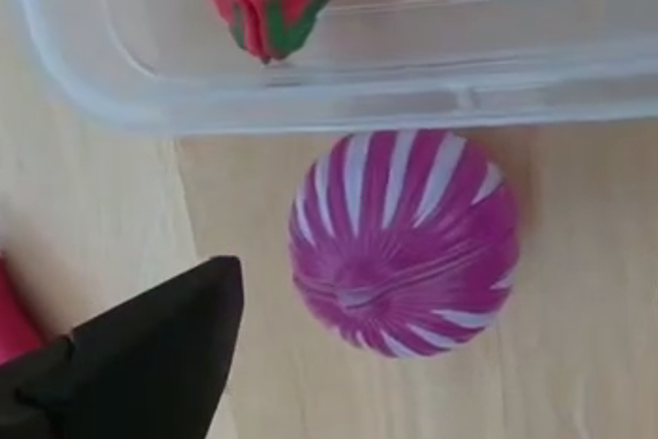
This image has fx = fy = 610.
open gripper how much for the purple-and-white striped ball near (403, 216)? ~1.9 inches
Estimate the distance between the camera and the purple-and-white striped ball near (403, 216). ~4.7 inches
